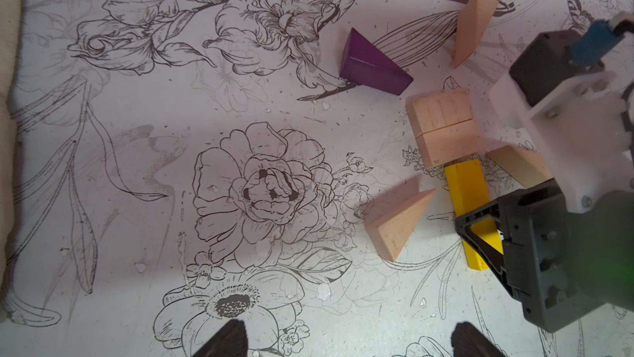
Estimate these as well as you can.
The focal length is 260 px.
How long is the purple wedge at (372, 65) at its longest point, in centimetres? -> About 6.2 centimetres
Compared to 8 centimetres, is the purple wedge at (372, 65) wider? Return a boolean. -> False
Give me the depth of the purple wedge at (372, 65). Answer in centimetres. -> About 20.8 centimetres
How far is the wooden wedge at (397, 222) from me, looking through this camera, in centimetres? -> About 19.6 centimetres
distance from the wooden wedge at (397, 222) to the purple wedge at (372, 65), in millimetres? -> About 118 millimetres
